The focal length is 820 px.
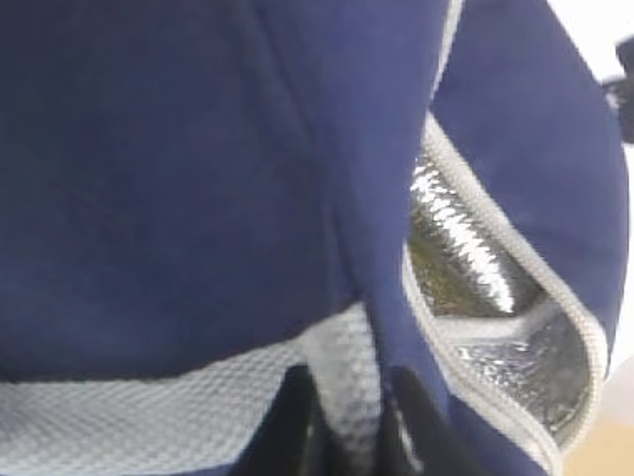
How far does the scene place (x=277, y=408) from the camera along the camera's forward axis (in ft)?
0.344

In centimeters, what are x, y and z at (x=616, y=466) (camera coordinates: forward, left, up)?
(165.3, -59.8, -45.6)

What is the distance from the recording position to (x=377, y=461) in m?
0.094

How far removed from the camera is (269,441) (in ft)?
0.310

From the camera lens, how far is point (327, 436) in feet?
0.320

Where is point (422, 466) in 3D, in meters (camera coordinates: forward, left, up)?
(0.088, -0.011, -0.024)

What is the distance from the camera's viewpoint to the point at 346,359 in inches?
4.13

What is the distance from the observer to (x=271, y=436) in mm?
96

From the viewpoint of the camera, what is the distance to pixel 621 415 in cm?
139.3

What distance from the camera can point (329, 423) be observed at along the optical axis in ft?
0.327

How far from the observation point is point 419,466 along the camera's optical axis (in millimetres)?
88
